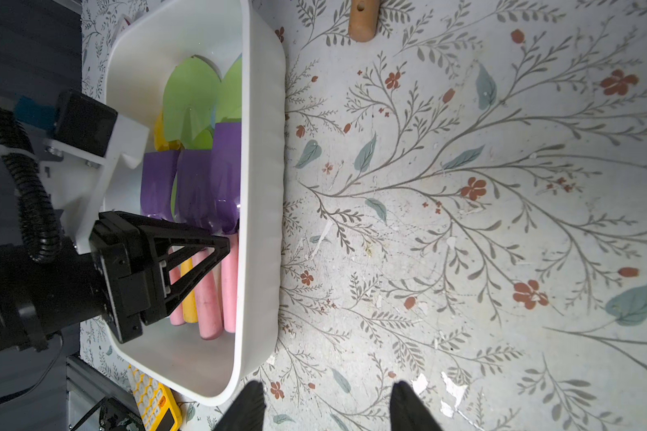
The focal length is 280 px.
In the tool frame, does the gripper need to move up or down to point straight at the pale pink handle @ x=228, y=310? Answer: Down.
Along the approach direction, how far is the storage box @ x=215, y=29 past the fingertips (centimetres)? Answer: Approximately 28 centimetres.
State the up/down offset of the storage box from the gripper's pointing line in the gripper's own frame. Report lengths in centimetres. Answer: 14 centimetres up.
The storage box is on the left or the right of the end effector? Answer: Left.
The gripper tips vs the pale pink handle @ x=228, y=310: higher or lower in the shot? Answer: Lower.
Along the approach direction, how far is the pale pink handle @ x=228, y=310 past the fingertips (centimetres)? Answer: Approximately 19 centimetres.
